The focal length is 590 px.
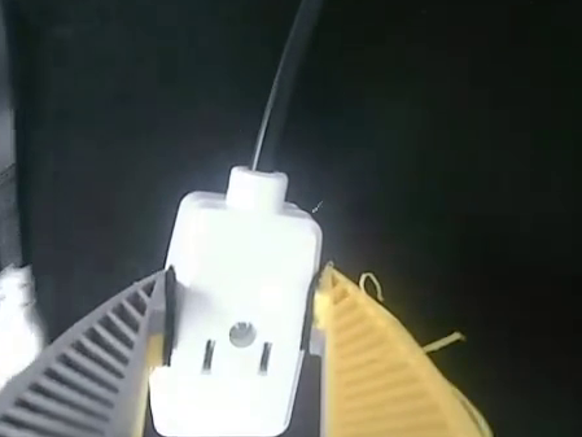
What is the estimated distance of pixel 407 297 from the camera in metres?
0.220

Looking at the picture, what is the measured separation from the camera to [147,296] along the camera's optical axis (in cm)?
12.0

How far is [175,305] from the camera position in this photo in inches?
5.29

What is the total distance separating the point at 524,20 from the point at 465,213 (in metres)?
0.066

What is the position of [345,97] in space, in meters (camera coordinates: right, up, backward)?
(0.019, 0.041, -0.202)

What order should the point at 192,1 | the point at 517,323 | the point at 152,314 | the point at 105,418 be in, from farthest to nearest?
1. the point at 517,323
2. the point at 192,1
3. the point at 152,314
4. the point at 105,418

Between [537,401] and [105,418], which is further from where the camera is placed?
[537,401]

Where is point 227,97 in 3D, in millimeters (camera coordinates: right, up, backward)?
(-22, 42, -202)

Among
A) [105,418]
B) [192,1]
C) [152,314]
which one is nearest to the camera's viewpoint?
[105,418]

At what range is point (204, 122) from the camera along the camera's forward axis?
204 millimetres

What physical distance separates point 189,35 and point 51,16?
1.89 inches

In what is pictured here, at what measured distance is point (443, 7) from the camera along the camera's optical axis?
19.5 cm

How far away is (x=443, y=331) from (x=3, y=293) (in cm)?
16.5

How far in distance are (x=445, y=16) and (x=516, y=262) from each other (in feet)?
0.292

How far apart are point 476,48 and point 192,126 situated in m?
0.098

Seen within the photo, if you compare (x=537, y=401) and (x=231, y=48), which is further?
(x=537, y=401)

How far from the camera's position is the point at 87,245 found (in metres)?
0.214

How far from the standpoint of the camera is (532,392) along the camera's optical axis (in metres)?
0.230

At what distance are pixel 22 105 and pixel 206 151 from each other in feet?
0.220

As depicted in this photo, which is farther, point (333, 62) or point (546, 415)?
point (546, 415)

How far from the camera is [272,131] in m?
0.140

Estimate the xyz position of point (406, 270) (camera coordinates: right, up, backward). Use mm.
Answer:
(41, -19, -218)

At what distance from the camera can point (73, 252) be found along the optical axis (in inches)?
8.45
